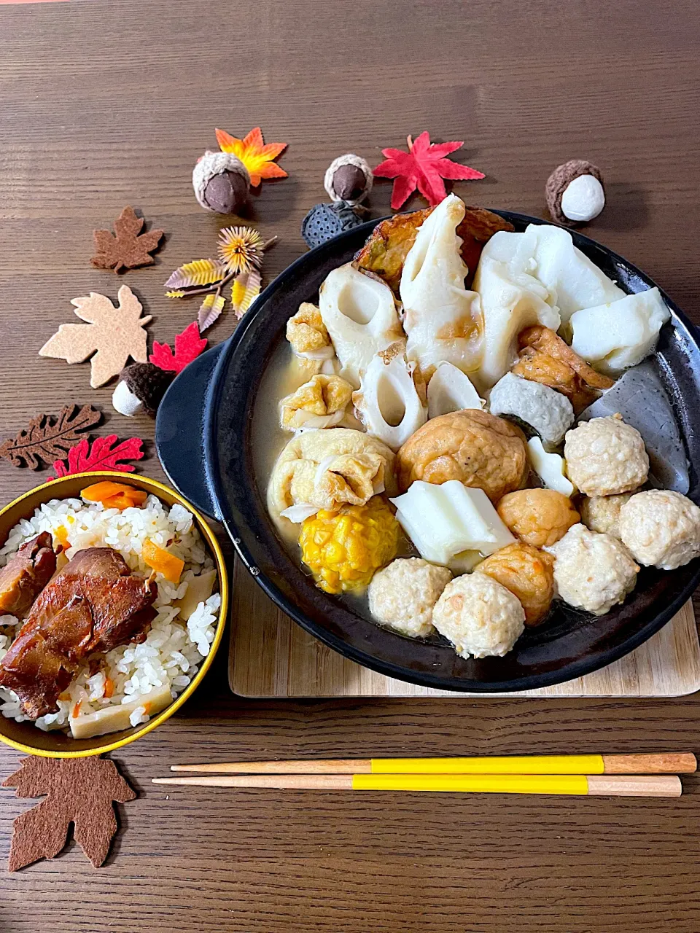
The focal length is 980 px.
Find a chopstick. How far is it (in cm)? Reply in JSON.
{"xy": [452, 785], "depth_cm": 42.9}
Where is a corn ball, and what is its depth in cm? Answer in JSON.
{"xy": [349, 544], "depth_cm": 39.0}
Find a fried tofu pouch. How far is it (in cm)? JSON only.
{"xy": [330, 470], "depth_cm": 39.2}
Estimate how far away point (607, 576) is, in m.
0.38
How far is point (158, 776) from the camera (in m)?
0.44
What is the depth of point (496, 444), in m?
0.41
